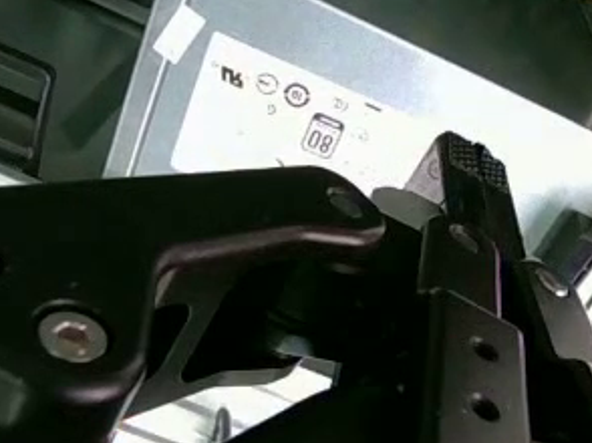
**Question:** The surface at (x=55, y=220) is how far from the camera?
**Answer:** 89 millimetres

**Question:** Which sits further from the lens, the surface at (x=79, y=1) or the surface at (x=462, y=262)?
**Answer:** The surface at (x=79, y=1)

**Question:** Along the camera's viewing axis, how much farther is the surface at (x=27, y=47) than the surface at (x=383, y=206)?
**Answer:** 190 millimetres

**Question:** Any idea how far the surface at (x=462, y=262) is from the surface at (x=27, y=47)?
**Answer:** 253 millimetres

**Question:** Please verify whether the lens is less than 40 millimetres from the surface at (x=21, y=355).
**Answer:** No

**Question:** depth of the surface at (x=590, y=39)
**Answer:** 268 millimetres

**Question:** Next, the distance between the surface at (x=590, y=39) and the surface at (x=55, y=220).
**Answer:** 230 millimetres

